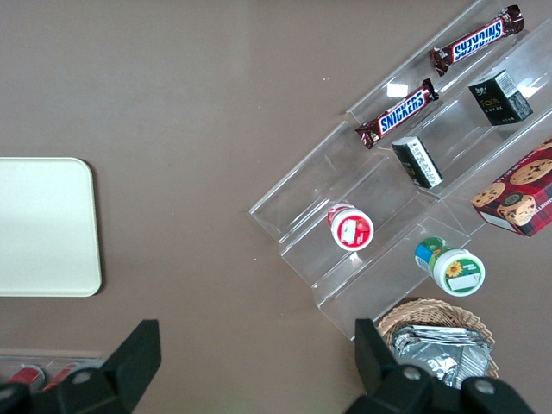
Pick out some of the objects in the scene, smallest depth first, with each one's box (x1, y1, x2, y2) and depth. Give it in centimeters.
- white green bottle: [415, 237, 486, 297], 37.6 cm
- white red jar: [327, 203, 374, 251], 40.9 cm
- small black box: [392, 136, 442, 189], 43.5 cm
- brown candy bar: [355, 78, 439, 149], 52.7 cm
- clear plastic organizer: [250, 1, 552, 337], 55.6 cm
- wicker basket: [378, 299, 499, 378], 62.0 cm

